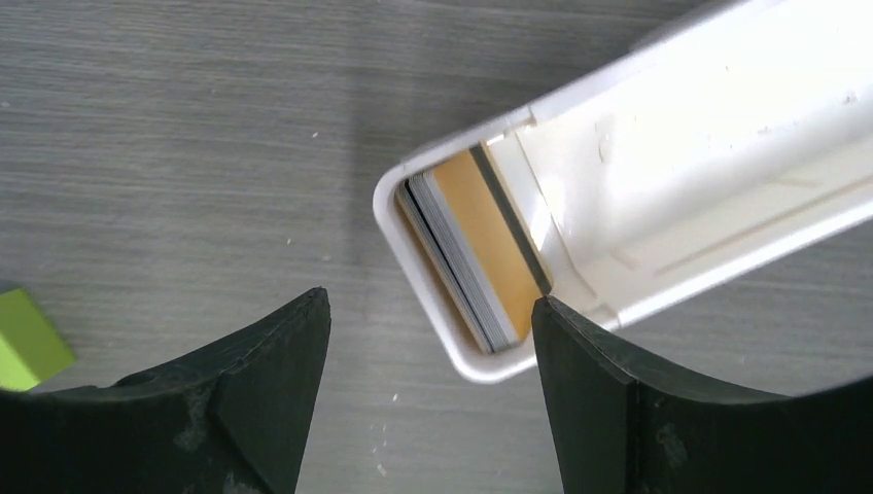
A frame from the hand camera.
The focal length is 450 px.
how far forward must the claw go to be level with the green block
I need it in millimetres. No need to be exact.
23 mm
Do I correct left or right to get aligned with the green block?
left
